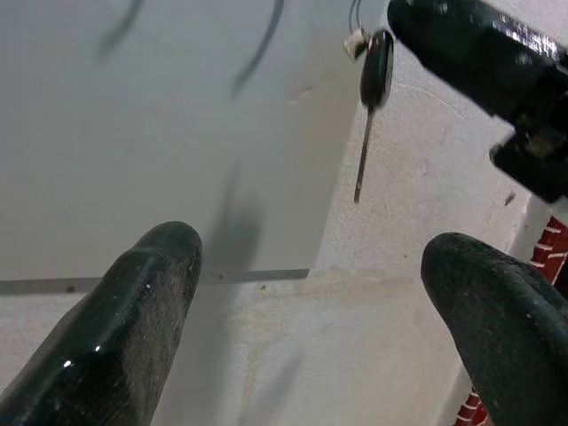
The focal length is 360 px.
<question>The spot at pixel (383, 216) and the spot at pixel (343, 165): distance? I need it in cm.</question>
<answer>Around 6.6 cm, point to point.</answer>
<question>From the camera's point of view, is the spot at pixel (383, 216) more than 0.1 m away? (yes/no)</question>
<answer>yes</answer>
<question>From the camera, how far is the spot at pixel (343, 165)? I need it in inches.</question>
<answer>9.8 in from the camera.</answer>
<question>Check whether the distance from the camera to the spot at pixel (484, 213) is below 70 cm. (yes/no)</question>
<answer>yes</answer>
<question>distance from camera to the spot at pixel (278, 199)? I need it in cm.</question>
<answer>I'd estimate 23.3 cm.</answer>
